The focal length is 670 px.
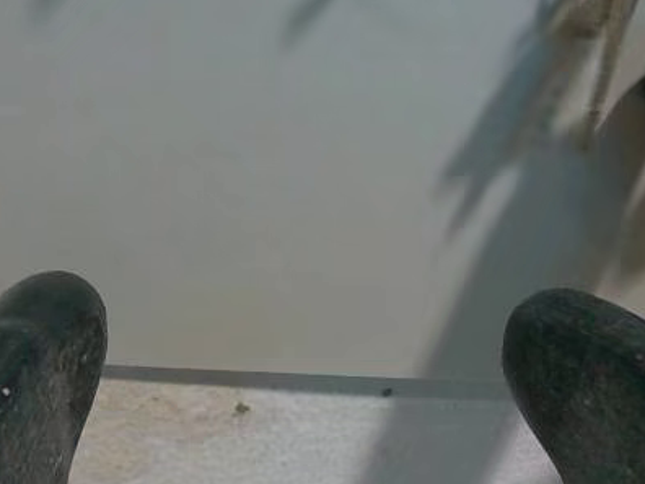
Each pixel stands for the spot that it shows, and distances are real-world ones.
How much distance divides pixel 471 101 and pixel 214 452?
14.9cm

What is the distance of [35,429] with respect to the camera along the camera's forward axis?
0.233ft

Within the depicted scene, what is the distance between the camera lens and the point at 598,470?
8.4 cm

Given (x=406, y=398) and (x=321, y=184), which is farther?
(x=406, y=398)

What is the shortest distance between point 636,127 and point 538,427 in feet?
0.477

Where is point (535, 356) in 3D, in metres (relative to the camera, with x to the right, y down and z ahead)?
(0.030, 0.016, 0.098)

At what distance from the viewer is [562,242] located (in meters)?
0.226

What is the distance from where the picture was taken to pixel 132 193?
191 mm

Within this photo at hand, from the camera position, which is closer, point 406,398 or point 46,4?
point 46,4

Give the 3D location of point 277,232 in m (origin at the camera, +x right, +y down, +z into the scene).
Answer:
(-0.013, -0.003, 0.205)

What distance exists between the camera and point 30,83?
0.570 feet

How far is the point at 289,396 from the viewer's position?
235 mm

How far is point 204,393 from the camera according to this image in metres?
0.228

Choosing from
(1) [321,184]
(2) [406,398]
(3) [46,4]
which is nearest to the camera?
(3) [46,4]

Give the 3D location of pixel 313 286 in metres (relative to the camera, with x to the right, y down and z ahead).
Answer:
(-0.003, 0.015, 0.216)

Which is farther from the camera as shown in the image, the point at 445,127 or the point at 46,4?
the point at 445,127

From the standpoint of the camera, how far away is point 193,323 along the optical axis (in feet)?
0.702

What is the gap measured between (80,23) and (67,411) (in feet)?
0.395

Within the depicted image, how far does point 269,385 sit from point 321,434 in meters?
0.031

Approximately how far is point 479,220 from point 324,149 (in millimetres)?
56

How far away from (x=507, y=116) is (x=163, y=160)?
101 mm

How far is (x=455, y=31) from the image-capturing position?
0.190 meters

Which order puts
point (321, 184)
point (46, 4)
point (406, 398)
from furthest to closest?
1. point (406, 398)
2. point (321, 184)
3. point (46, 4)
